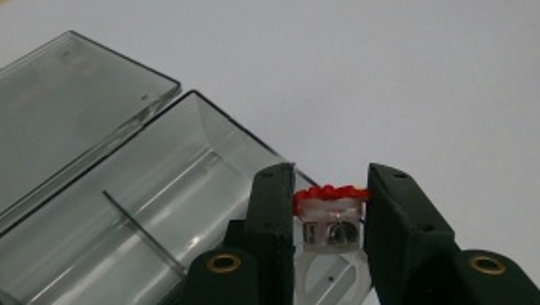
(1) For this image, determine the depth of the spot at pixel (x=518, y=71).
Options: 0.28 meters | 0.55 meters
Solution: 0.28 meters
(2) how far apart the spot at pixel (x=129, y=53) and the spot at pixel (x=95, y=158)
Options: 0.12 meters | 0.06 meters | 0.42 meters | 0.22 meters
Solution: 0.12 meters
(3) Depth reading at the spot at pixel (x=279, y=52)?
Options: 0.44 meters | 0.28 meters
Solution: 0.28 meters
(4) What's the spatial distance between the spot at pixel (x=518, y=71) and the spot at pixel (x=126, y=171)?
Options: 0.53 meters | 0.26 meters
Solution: 0.26 meters
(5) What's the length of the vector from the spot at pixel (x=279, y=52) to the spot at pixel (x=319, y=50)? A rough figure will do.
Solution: 0.03 meters
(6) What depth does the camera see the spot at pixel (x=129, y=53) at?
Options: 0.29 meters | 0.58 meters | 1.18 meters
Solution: 0.29 meters
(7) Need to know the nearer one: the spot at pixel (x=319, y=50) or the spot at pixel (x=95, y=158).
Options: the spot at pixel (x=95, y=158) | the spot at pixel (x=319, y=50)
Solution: the spot at pixel (x=95, y=158)
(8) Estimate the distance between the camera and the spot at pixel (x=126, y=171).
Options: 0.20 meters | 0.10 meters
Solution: 0.20 meters
